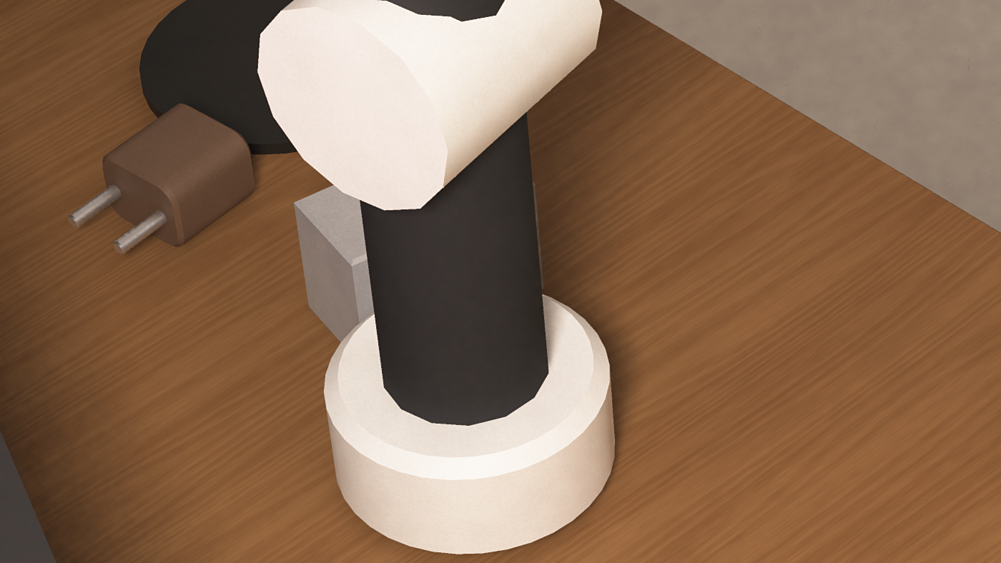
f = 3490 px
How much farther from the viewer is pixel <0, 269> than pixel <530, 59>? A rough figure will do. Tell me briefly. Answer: 18 cm farther.
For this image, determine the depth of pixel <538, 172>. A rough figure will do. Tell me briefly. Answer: Approximately 102 cm.
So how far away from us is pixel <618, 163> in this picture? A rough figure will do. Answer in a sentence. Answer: It's about 102 cm away.
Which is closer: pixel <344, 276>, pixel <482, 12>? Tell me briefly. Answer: Pixel <482, 12>, I think.
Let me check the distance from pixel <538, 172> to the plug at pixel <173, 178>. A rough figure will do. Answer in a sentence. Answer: It's about 11 cm.
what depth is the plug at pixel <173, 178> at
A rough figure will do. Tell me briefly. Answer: 99 cm or so.
